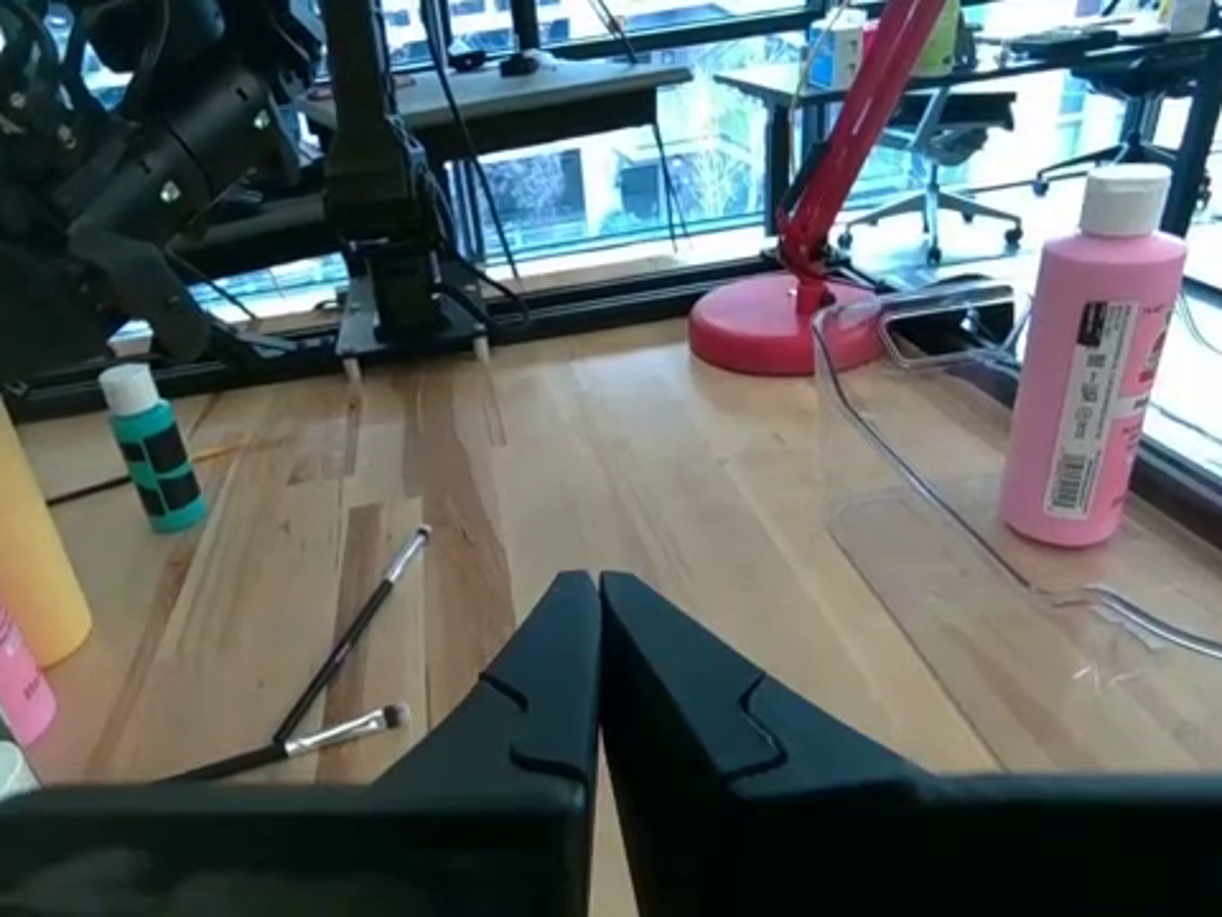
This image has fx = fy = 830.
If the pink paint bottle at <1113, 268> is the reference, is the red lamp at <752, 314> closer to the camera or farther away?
Farther.
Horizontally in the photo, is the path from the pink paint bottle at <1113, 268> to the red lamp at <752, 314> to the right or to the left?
Left.
